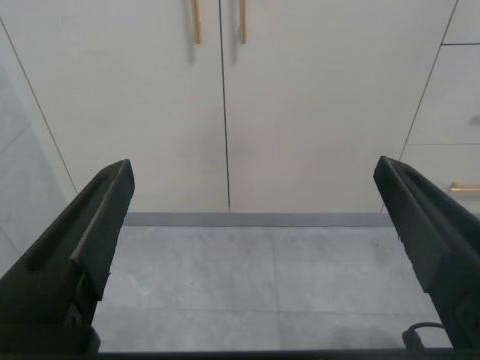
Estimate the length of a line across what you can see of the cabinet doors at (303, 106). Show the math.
Actual size: about 40.6 cm
Endpoints: (226, 106), (416, 106)
Size in pixels = 416 - 226 = 190 px
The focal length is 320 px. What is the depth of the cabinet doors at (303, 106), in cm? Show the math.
Distance = focal length * actual size / size in pixels = 320 * 40.6 / 190 = 68.4 cm
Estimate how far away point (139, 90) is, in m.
0.670
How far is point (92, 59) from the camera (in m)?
0.628
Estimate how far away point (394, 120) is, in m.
0.705
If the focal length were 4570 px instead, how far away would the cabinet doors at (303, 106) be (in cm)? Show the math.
Distance = focal length * actual size / size in pixels = 4570 * 40.6 / 190 = 976.5 cm
